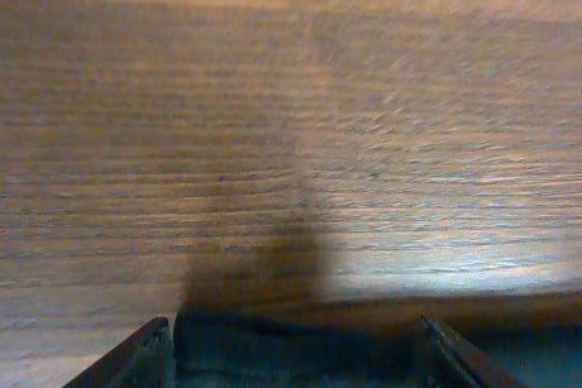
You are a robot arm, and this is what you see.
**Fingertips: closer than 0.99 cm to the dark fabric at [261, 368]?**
no

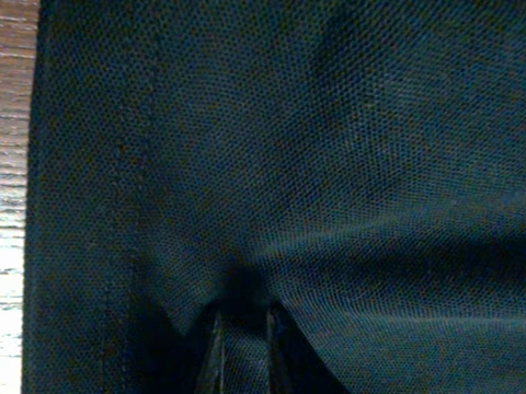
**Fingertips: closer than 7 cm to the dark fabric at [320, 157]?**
yes

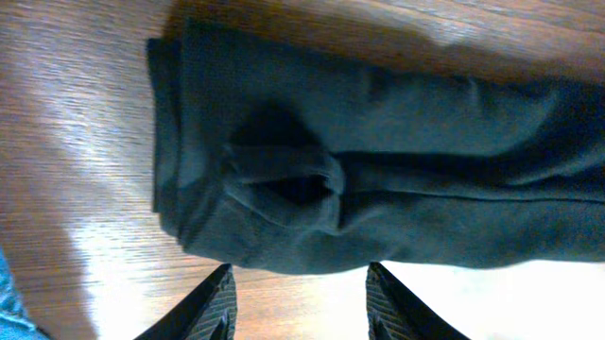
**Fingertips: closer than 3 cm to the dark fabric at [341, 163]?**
no

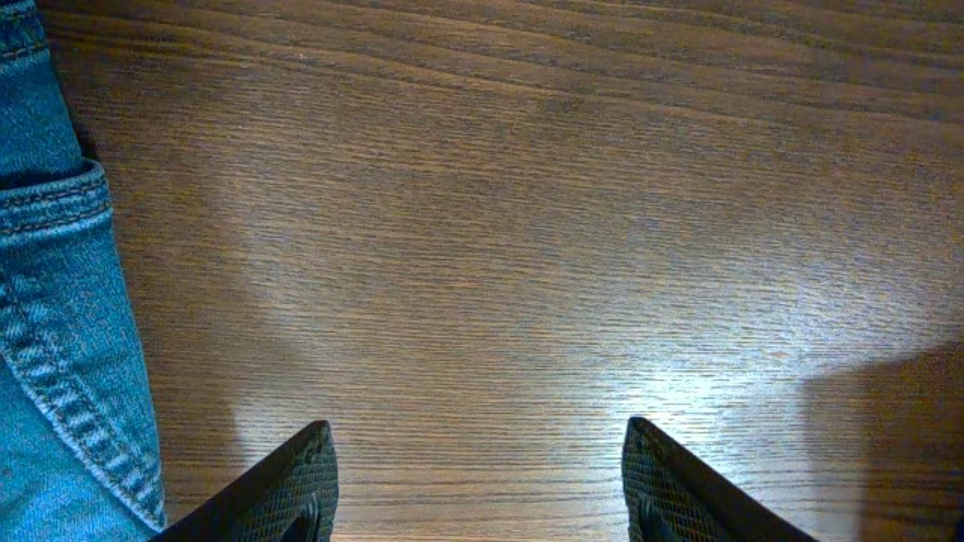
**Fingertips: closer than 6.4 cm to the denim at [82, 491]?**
no

